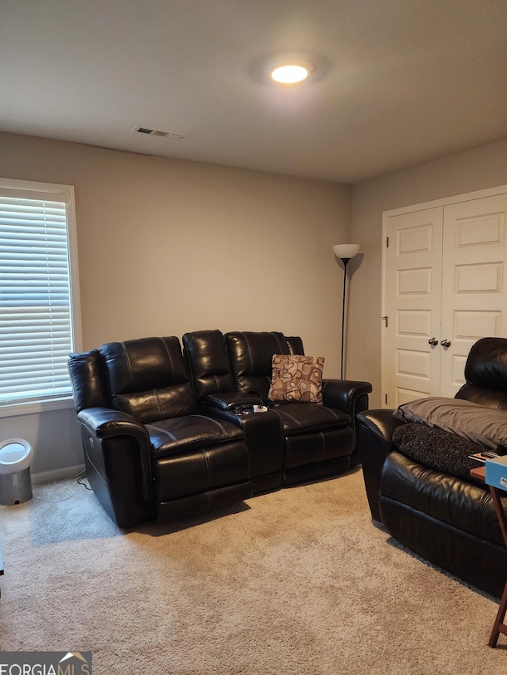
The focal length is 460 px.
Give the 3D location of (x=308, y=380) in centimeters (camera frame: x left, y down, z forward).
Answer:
(-46, 36, 384)

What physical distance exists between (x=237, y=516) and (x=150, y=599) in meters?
0.88

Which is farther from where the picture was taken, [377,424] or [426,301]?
[426,301]

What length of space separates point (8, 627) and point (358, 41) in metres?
2.98

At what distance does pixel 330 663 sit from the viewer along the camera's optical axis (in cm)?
170

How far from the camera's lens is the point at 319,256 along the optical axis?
16.0 feet

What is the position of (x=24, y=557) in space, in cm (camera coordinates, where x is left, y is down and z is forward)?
(121, 116, 246)

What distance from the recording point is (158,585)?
219 cm

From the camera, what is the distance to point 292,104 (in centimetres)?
282

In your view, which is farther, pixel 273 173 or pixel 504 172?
pixel 273 173

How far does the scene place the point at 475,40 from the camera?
7.04 ft

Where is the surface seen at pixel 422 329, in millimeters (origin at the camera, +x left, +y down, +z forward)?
(-1572, -78, 4310)

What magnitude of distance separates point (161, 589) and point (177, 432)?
902 millimetres

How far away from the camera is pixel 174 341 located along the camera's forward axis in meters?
3.70

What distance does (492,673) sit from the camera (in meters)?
1.65

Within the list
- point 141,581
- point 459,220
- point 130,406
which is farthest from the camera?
point 459,220

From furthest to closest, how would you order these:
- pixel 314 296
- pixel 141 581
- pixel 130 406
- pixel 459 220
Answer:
pixel 314 296
pixel 459 220
pixel 130 406
pixel 141 581

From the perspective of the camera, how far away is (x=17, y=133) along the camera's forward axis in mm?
3273

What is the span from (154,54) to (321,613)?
267 centimetres

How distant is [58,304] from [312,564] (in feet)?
8.40

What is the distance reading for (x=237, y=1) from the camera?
1823mm

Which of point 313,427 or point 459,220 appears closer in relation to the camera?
point 313,427

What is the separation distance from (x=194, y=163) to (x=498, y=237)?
2594 millimetres
